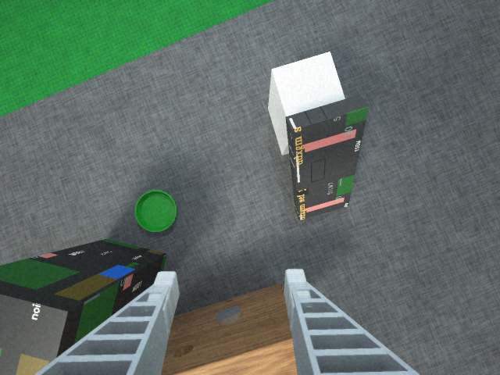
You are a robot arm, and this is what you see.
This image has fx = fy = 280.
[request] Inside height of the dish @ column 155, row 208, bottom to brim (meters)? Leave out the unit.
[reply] 0.010
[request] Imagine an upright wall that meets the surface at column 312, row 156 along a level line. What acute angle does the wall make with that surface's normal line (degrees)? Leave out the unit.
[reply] 57
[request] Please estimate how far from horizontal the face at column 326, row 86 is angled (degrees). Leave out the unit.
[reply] 0
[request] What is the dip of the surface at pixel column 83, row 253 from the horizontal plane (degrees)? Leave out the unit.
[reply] 90
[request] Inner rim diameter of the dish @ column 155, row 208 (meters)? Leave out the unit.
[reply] 0.051
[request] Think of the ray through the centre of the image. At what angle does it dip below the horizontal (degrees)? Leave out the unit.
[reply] 87
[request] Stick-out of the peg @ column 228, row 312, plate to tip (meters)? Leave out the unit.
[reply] 0.007
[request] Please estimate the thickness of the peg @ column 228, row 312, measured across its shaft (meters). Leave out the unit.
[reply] 0.028
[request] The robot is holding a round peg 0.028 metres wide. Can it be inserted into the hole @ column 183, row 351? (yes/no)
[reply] no
